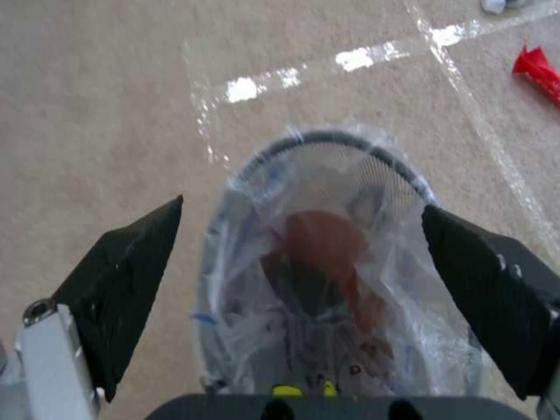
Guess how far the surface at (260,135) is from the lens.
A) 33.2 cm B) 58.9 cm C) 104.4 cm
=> B) 58.9 cm
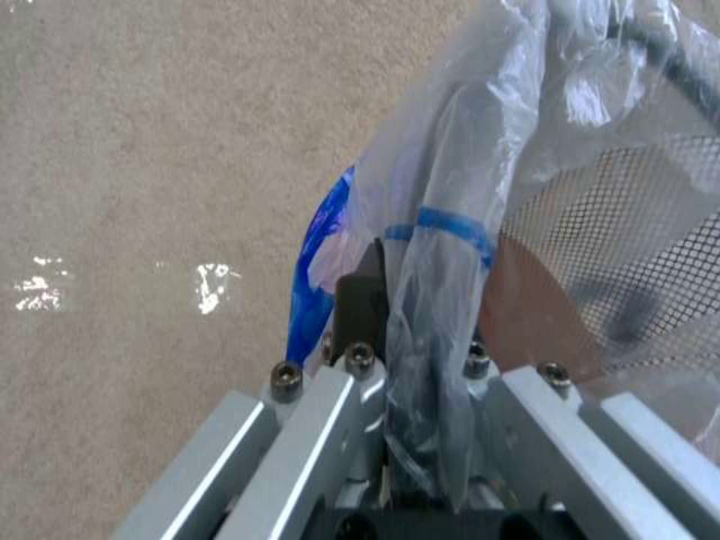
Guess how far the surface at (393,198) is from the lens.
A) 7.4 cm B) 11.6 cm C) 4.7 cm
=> B) 11.6 cm
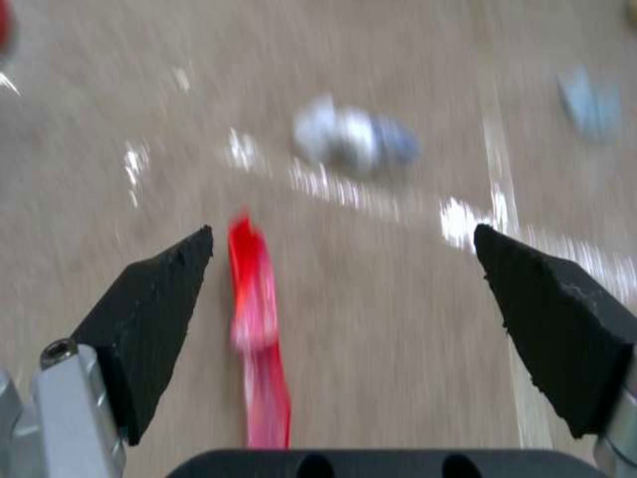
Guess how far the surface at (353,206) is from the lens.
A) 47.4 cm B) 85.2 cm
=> A) 47.4 cm
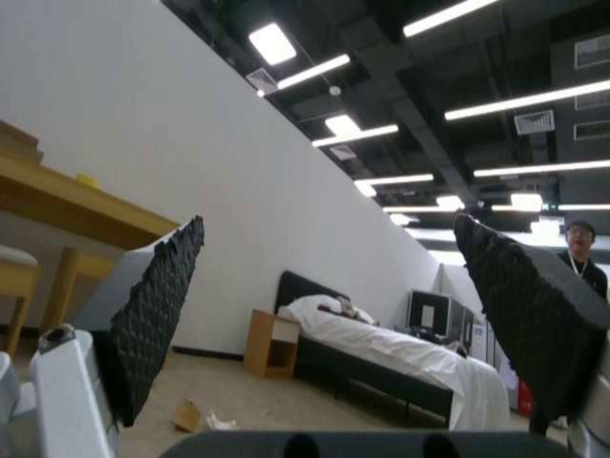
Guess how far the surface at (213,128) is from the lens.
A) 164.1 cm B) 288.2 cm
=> B) 288.2 cm
